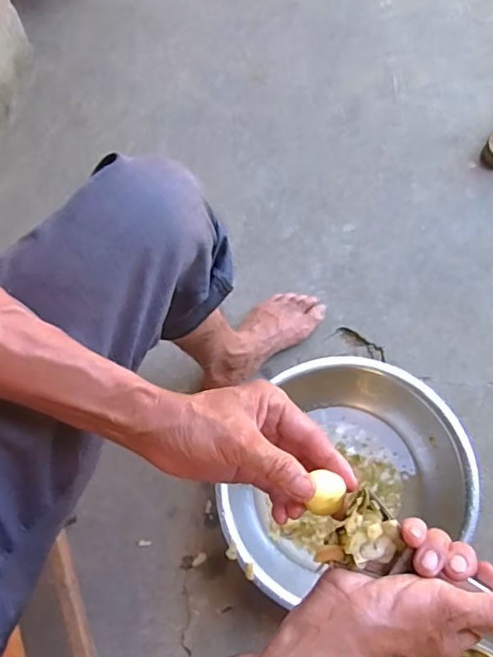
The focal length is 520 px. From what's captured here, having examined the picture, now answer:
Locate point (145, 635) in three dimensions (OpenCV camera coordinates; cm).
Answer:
(-14.9, 45.0, 71.4)

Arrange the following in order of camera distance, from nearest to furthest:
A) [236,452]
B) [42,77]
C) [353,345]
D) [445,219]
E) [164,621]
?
[236,452] < [164,621] < [353,345] < [445,219] < [42,77]

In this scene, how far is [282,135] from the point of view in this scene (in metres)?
1.01

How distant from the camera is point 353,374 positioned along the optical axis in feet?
2.53

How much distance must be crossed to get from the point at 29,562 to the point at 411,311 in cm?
69.3

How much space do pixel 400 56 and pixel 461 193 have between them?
311mm

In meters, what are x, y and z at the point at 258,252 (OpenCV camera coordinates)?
(0.022, -0.129, 0.939)

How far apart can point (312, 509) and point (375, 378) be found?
0.45m

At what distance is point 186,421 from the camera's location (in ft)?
1.12

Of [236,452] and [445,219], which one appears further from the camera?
[445,219]

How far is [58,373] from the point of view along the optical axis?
34.8 cm

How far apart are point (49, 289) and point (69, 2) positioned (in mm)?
1020

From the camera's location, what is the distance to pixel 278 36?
109.9 centimetres

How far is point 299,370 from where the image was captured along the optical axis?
30.08 inches

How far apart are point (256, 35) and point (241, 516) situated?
0.92 meters

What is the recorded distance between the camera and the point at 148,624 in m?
0.72

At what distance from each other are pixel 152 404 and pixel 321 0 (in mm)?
1062

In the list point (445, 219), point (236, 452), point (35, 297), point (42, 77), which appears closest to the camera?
point (236, 452)

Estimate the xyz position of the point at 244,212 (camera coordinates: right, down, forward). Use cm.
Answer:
(-0.2, -20.1, 96.6)

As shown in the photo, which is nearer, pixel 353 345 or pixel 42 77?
pixel 353 345

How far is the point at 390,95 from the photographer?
3.453ft

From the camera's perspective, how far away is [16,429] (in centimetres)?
39.5

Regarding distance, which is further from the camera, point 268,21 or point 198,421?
point 268,21
